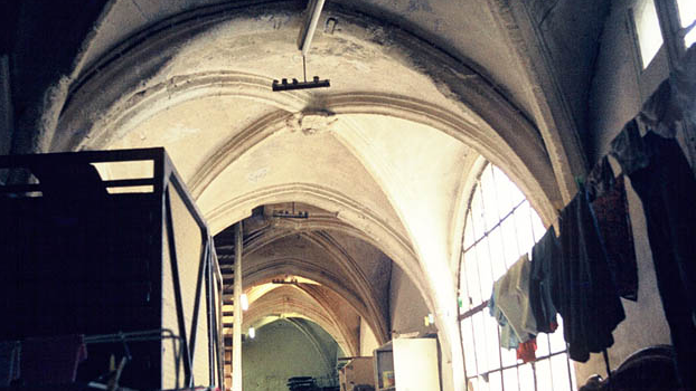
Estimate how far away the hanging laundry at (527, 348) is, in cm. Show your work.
Edge pixels: (528, 338), (528, 363)
Actual size ≈ 22.3 cm
Size in pixels = 363 - 338 = 25 px
Focal length ≈ 690 px
Depth = focal length · actual size / size in pixels = 690 · 22.3 / 25 = 615.5 cm
